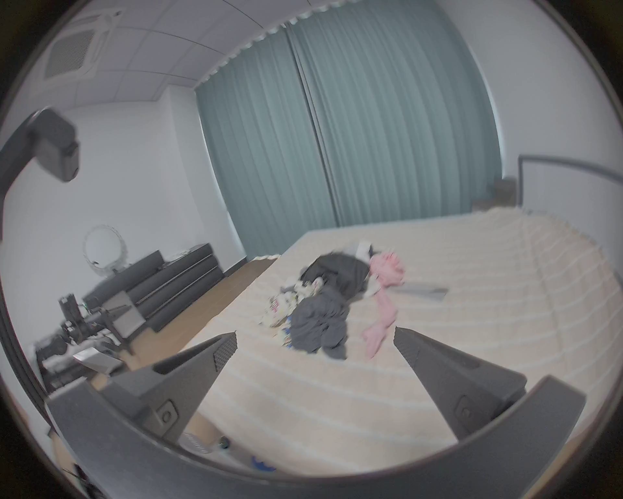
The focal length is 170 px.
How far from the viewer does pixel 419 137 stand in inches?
44.28

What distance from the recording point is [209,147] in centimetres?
192.8

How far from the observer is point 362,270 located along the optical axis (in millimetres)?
598

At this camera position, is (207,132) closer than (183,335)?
No

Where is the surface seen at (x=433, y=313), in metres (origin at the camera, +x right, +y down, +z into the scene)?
(0.374, 0.194, 0.426)

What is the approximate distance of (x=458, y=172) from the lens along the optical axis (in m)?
1.108

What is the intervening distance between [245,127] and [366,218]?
68.84 inches

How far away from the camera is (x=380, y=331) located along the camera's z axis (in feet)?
1.336

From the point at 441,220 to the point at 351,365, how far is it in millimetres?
1244

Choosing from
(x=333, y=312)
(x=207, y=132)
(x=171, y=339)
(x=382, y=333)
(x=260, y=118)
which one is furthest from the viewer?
(x=207, y=132)

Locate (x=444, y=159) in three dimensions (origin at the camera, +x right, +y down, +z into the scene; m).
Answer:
(1.171, -0.783, 1.116)

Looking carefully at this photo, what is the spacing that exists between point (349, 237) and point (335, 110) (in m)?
1.198

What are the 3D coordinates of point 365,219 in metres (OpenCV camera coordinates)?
(0.550, -0.303, 1.635)

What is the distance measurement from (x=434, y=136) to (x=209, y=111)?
2725 mm

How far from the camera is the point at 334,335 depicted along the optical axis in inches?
16.98

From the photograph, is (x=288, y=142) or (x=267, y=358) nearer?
(x=267, y=358)

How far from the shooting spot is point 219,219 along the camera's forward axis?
2166 millimetres

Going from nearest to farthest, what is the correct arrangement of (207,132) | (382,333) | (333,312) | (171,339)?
(382,333) < (333,312) < (171,339) < (207,132)

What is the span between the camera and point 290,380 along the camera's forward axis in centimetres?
36.7

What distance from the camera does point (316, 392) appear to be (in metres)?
0.322

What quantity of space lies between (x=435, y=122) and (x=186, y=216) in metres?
3.064

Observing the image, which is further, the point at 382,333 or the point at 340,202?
the point at 340,202

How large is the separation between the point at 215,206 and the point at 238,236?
1.845 ft
